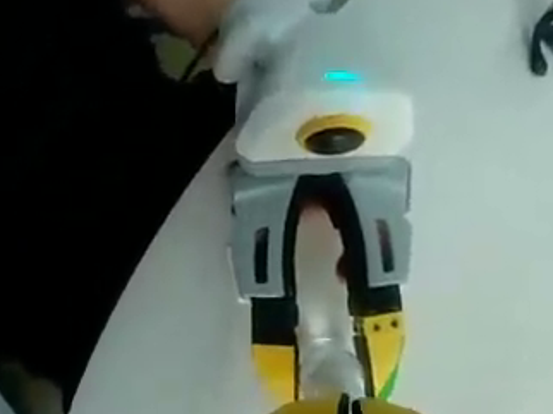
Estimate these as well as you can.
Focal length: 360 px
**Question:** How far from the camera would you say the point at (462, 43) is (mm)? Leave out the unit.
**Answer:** 290

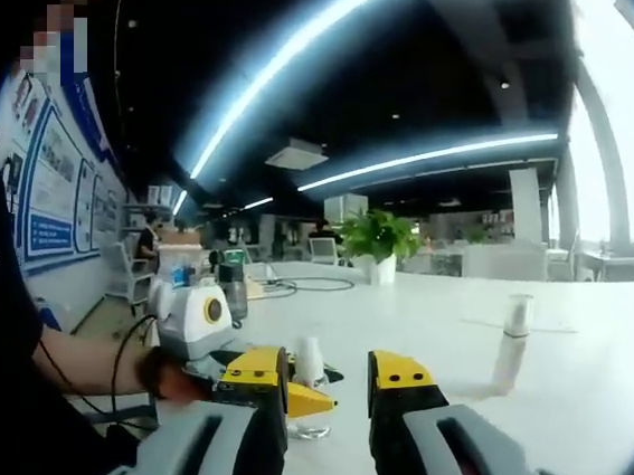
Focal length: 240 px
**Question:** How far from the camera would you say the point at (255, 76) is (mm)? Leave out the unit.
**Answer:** 2176

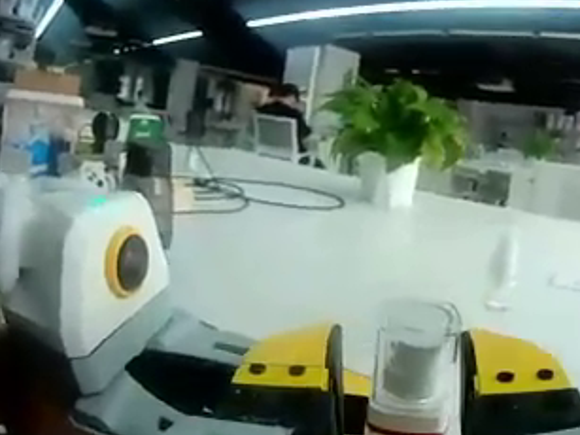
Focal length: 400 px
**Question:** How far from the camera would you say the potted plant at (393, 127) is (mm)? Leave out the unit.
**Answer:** 880

